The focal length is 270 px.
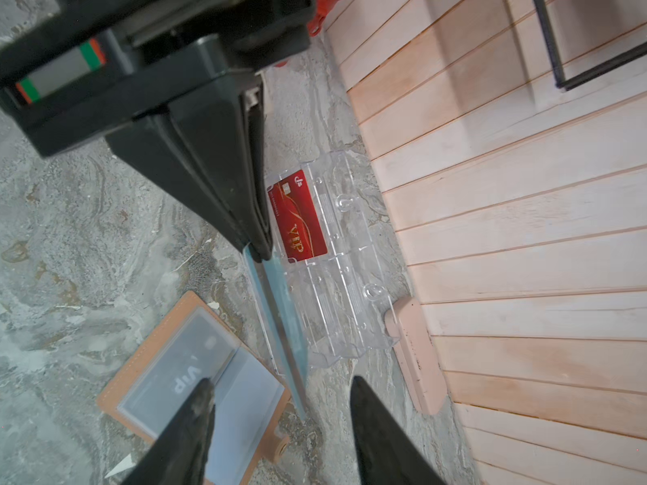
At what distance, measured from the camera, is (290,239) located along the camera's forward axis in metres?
0.305

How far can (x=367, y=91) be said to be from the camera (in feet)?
1.742

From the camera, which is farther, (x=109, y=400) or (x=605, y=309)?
(x=605, y=309)

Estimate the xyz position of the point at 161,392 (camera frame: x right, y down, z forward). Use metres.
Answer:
(-0.139, 0.119, 0.215)

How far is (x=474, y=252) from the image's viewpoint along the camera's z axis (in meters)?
0.515

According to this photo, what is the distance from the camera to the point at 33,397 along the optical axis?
0.530 feet

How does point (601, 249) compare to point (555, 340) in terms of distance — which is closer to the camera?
point (601, 249)

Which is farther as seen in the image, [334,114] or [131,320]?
[334,114]

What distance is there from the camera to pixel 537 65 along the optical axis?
40.1 centimetres

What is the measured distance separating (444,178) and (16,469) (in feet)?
1.931

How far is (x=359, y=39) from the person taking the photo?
20.18 inches

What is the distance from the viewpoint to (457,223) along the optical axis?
1.685 ft

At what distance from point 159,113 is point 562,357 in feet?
2.051

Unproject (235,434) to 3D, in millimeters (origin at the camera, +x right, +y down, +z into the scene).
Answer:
(-84, 170, 250)

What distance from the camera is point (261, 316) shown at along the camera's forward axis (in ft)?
0.987

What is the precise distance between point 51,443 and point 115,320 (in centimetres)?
8.3

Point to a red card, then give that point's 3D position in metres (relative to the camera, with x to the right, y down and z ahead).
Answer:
(298, 222), at (-0.030, -0.020, 0.297)

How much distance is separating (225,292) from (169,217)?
9.2cm

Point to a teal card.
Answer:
(290, 336)
